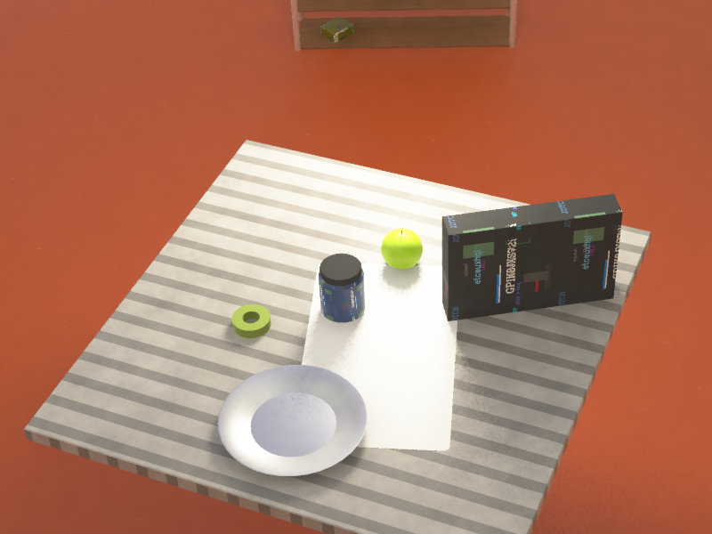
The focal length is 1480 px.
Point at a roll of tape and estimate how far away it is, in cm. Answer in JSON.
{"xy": [251, 327], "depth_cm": 268.5}
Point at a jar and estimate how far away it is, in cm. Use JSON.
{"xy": [342, 287], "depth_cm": 265.1}
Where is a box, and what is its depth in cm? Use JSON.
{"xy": [529, 256], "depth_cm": 263.0}
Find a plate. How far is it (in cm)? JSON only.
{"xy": [293, 420], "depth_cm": 253.2}
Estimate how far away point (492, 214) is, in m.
2.603
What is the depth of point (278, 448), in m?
2.487
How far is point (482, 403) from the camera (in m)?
2.550
